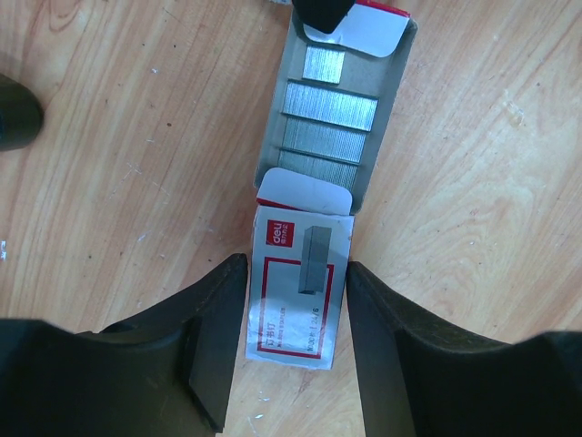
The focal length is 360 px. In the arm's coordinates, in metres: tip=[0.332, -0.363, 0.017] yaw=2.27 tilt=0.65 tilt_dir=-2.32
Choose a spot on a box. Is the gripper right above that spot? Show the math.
Box: at (338, 79)
Where the gripper would land: (294, 265)
Error right in the picture ≈ 0.015 m
Error up in the picture ≈ 0.074 m
Picture right, in the arm's axes = (cos(yaw), sin(yaw)) = (cos(2.27), sin(2.27)) = (-0.644, 0.765)
Picture up, in the arm's axes = (-sin(yaw), cos(yaw)) = (-0.765, -0.644)
Move = error right · picture right + error up · picture up = 0.015 · (-0.644, 0.765) + 0.074 · (-0.765, -0.644) = (-0.066, -0.036) m
Target = tip + move = (0.332, -0.363) + (-0.066, -0.036) = (0.266, -0.399) m
Length of the move = √((-0.066)² + (-0.036)²) = 0.075 m
Lined up (within 0.02 m)? 0.075 ≥ 0.02, so no
